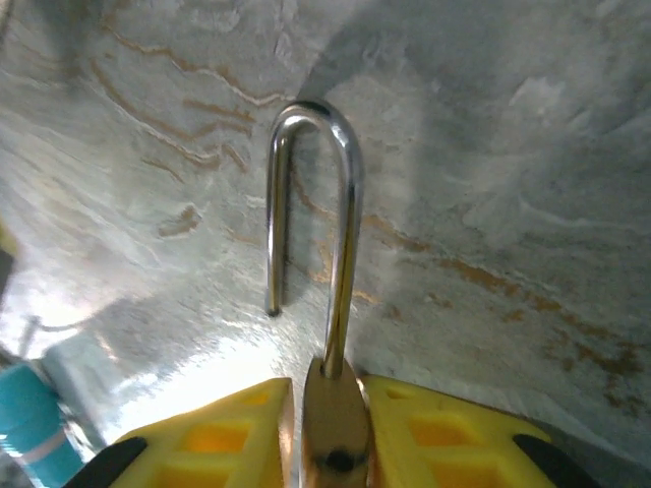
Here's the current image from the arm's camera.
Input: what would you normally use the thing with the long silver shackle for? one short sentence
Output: it's used to lock things like gates, lockers or boxes.
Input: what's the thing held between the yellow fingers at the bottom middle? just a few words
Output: an open brass padlock
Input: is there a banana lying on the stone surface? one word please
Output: no
